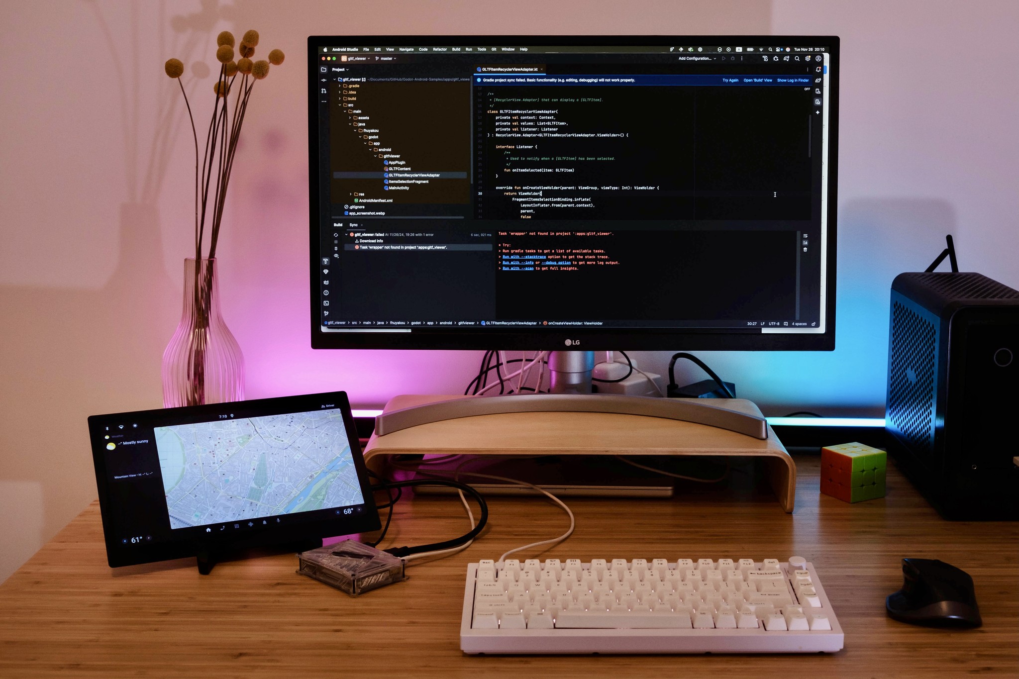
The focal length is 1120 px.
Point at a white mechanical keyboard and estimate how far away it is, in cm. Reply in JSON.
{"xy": [646, 606], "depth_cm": 99.5}
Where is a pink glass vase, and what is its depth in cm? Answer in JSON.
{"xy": [202, 346], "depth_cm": 138.8}
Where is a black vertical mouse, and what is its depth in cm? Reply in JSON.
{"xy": [935, 596], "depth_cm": 100.6}
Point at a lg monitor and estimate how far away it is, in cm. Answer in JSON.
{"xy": [573, 190], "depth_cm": 128.8}
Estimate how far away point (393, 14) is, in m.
1.476
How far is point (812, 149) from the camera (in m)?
1.279
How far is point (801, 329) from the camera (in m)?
1.301
